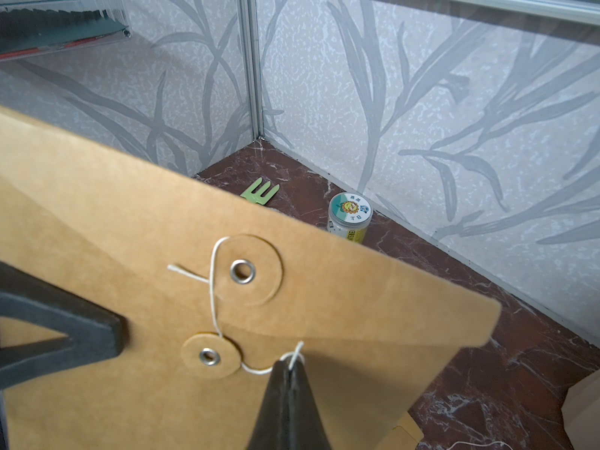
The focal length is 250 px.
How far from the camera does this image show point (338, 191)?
2.156 ft

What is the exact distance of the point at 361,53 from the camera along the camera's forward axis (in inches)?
19.79

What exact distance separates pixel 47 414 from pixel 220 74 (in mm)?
712

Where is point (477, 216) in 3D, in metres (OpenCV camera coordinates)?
(0.344, -0.015, 0.515)

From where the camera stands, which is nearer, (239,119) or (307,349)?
(307,349)

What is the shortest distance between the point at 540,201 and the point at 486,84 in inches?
7.84

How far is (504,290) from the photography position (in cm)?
50.6

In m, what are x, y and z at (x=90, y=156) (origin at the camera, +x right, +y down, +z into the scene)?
(-0.061, -0.018, 0.069)

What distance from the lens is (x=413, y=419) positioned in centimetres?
36.0

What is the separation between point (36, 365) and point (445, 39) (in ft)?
1.828

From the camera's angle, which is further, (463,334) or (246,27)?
(246,27)

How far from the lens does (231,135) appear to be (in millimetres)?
780

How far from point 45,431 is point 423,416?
42.7cm

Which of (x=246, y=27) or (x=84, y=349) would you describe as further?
(x=246, y=27)

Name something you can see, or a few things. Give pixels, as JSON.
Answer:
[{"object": "white string", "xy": [212, 296]}]

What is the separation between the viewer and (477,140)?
0.453 m

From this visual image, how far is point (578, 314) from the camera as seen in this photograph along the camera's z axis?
1.566 ft

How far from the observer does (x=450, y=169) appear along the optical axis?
0.505 meters
